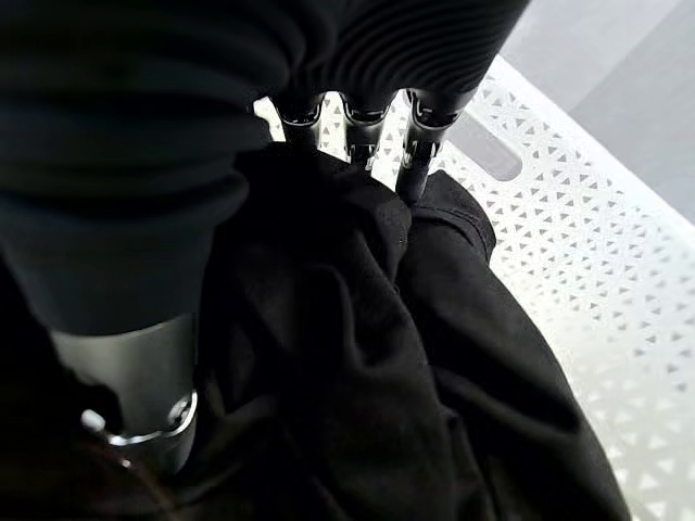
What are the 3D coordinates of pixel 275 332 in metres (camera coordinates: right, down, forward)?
(-0.014, 0.014, 0.083)

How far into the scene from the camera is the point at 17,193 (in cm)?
4.5

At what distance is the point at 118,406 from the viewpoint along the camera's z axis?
6.9cm

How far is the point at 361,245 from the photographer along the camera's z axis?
3.74 inches

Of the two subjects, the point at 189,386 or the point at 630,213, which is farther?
the point at 630,213

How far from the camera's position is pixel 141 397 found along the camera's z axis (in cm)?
6.8

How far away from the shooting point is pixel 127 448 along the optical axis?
7.1 cm

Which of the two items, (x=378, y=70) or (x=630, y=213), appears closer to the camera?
(x=378, y=70)

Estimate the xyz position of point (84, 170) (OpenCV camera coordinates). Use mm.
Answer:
(-32, -13, 44)

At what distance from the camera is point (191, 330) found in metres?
0.07

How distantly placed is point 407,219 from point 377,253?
0.02m

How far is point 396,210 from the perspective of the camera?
0.11m

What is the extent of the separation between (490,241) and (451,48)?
0.340ft

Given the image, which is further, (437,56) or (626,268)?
(626,268)

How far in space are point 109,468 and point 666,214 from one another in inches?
12.55

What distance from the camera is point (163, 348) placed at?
0.212 ft

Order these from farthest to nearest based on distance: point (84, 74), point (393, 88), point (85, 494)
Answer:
point (393, 88) > point (85, 494) > point (84, 74)

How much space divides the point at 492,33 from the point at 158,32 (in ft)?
0.23

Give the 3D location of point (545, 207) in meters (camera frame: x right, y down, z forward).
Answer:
(0.155, -0.049, 0.248)

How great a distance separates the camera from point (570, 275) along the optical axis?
0.26m

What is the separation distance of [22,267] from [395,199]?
0.303 feet

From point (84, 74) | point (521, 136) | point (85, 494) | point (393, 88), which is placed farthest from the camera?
point (521, 136)

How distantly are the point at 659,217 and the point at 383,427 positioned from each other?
10.56 inches
